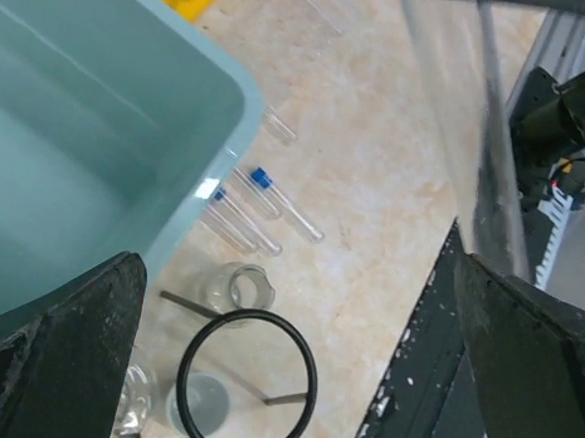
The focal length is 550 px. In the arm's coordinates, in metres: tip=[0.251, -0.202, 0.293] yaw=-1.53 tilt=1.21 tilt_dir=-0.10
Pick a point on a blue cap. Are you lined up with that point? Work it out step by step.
Blue cap: at (259, 178)
Spot straight below the gripper: (154, 335)
Error right in the picture: about 0.074 m
Error up in the picture: about 0.131 m
Picture right, in the arm's axes = (cos(yaw), sin(yaw)) = (cos(-1.53), sin(-1.53)) = (0.041, -0.999)
Picture up, in the arm's axes = (-sin(yaw), cos(yaw)) = (0.999, 0.041)
Move = error right * picture right + error up * picture up = 0.074 * (0.041, -0.999) + 0.131 * (0.999, 0.041) = (0.134, -0.069) m
Target = tip + move = (0.251, -0.202) + (0.134, -0.069) = (0.385, -0.271) m
Length of the move = sqrt(0.134^2 + (-0.069)^2) = 0.151 m
Lined up (within 0.02 m)? 0.151 >= 0.02, so no
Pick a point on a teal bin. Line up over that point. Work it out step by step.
Teal bin: at (8, 121)
Spot straight below the gripper: (154, 335)
Error right in the picture: about -0.119 m
Error up in the picture: about 0.145 m
Picture right, in the arm's axes = (cos(yaw), sin(yaw)) = (cos(-1.53), sin(-1.53)) = (0.041, -0.999)
Picture up, in the arm's axes = (-sin(yaw), cos(yaw)) = (0.999, 0.041)
Move = error right * picture right + error up * picture up = -0.119 * (0.041, -0.999) + 0.145 * (0.999, 0.041) = (0.140, 0.125) m
Target = tip + move = (0.251, -0.202) + (0.140, 0.125) = (0.391, -0.077) m
Length of the move = sqrt(0.140^2 + 0.125^2) = 0.188 m
Lined up to begin with (within 0.02 m)? 0.188 >= 0.02, so no
